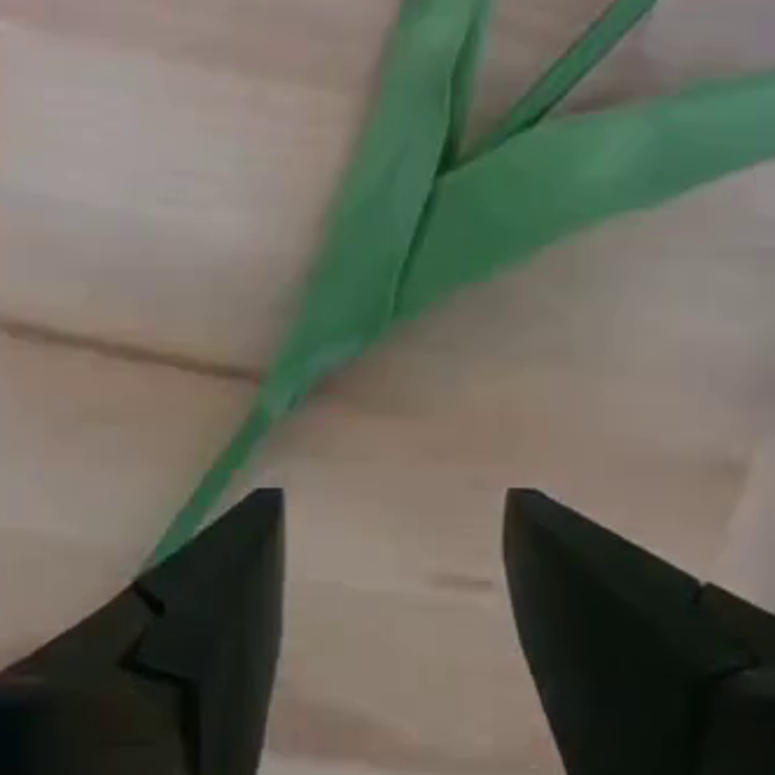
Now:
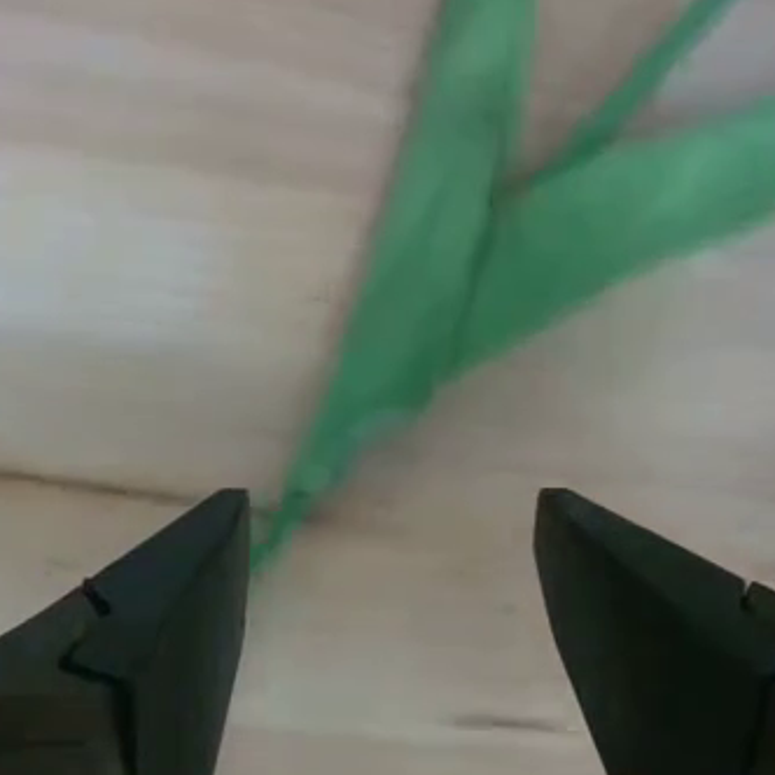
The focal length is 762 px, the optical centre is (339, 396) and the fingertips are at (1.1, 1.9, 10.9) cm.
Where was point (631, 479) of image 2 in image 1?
[597, 376]
